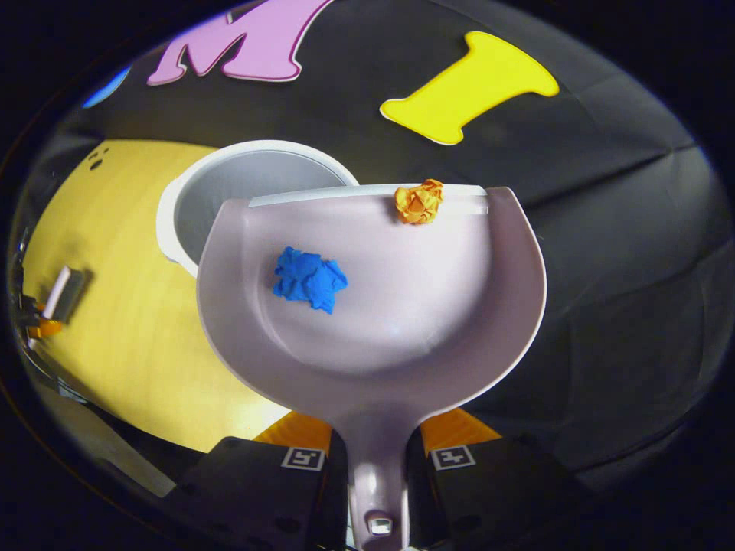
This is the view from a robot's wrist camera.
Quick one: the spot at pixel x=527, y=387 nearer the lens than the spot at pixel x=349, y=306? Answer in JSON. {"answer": false}
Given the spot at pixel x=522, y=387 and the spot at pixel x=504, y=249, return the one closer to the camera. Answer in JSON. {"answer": "spot at pixel x=504, y=249"}
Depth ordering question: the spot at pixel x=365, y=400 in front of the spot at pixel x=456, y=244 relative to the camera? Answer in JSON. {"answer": true}
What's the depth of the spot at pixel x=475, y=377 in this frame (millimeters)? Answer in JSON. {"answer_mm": 109}
